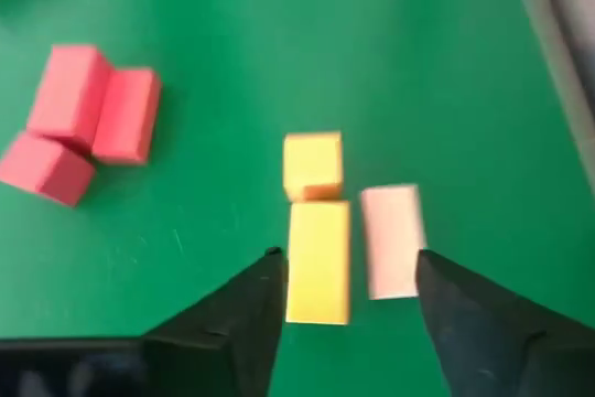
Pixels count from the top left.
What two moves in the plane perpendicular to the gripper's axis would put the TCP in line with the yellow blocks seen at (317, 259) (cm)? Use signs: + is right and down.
-1.2, 3.0
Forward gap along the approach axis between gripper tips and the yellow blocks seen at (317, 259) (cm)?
5.7
